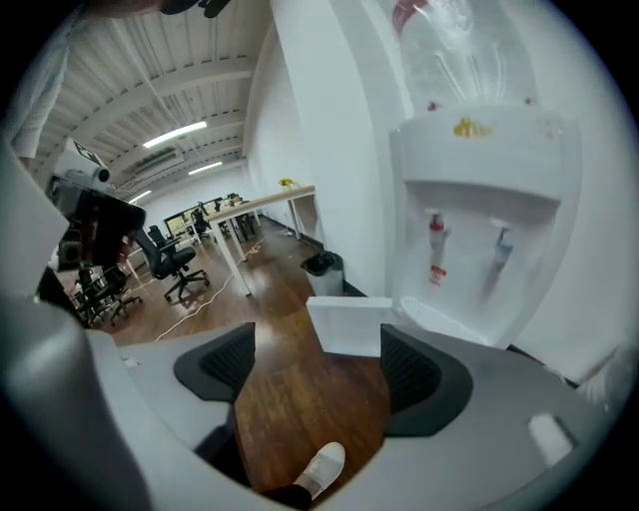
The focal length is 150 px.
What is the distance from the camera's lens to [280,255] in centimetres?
198.8

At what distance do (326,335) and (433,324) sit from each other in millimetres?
442

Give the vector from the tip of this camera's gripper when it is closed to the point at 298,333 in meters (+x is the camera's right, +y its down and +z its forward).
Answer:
(-0.127, 0.426, 0.730)

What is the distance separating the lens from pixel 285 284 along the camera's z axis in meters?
1.333

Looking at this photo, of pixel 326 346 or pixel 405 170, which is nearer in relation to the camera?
pixel 405 170

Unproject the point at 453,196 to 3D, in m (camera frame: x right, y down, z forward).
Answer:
(0.206, -0.089, 0.180)

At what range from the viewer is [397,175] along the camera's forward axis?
0.798 ft

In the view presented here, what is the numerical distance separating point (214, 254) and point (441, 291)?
3.456m

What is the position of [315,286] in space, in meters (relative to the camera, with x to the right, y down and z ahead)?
(-0.037, 0.221, 0.992)

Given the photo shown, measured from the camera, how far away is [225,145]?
390.2 cm

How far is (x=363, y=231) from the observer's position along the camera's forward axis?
682 mm

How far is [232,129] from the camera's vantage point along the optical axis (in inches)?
129.57

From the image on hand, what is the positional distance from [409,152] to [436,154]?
1.87 inches

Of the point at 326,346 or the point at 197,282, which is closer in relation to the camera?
the point at 326,346

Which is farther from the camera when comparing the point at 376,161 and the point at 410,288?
the point at 376,161

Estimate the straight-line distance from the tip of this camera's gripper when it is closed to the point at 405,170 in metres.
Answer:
0.280

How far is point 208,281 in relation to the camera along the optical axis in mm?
1602

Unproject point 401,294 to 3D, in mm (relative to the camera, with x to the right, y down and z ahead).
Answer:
(213, 107, 360)

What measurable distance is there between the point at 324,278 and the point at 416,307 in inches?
24.17

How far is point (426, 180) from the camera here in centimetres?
20.0

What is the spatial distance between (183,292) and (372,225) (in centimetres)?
224.8

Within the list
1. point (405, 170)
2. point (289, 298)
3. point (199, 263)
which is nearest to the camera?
point (405, 170)

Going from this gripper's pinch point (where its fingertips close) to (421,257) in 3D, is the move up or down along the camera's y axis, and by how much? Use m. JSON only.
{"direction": "up", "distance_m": 0.044}

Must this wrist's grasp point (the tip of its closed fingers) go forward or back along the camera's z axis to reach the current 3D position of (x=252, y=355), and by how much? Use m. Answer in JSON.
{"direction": "back", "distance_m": 0.028}

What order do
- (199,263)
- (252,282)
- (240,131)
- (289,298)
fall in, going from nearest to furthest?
1. (289,298)
2. (252,282)
3. (199,263)
4. (240,131)

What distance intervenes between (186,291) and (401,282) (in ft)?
7.446

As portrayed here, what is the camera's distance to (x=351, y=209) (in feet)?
2.279
